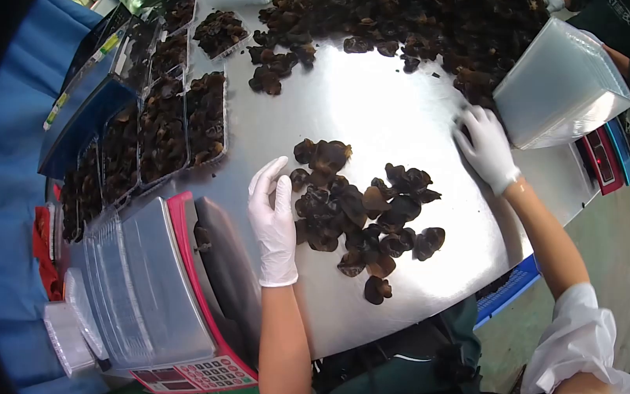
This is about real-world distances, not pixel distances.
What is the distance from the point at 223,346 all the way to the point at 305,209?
0.723 feet

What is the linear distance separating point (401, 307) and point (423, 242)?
10.0cm

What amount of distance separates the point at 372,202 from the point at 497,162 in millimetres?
202

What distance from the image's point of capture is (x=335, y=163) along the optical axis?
1.117 ft

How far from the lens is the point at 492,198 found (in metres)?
0.312

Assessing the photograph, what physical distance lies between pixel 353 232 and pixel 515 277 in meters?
1.106

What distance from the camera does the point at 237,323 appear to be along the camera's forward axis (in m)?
0.321

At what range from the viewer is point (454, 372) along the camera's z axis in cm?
21.9

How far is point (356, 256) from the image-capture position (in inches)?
12.52

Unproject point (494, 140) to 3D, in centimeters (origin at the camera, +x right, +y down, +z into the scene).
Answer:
(26.2, -8.9, 27.6)

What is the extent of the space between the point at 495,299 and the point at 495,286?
7.4cm

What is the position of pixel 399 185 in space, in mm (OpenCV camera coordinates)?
(119, -17, 323)

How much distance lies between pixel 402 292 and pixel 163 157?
43.4 cm

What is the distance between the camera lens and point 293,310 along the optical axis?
0.284 m

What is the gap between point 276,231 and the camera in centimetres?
28.1

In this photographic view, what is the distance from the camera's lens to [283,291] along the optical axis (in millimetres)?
287

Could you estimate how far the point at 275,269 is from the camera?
0.939 ft

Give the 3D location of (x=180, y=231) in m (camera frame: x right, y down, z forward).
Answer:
(-0.189, 0.045, 0.296)
